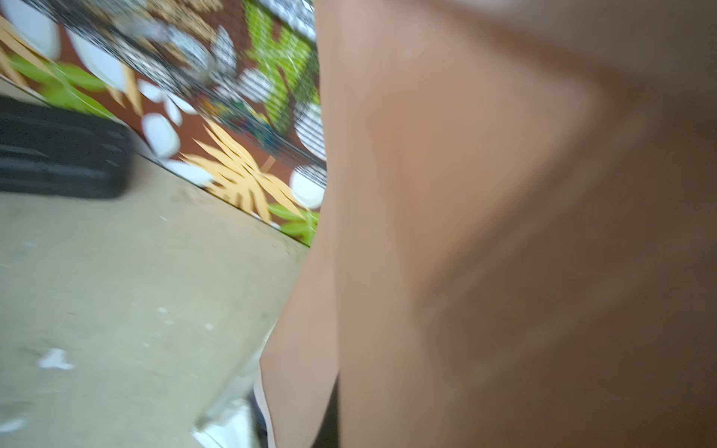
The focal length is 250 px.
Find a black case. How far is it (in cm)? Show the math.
Pixel: (65, 151)
Edge pixels: (60, 194), (67, 110)
Span in pixels = √((67 - 60)² + (194 - 110)²) = 84 px
Real span ≈ 13.4 cm
Depth = focal length · real span / span in pixels = 250 · 13.4 / 84 = 39.9 cm
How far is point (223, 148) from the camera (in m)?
0.484
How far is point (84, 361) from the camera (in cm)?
31.7
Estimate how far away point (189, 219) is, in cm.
48.6
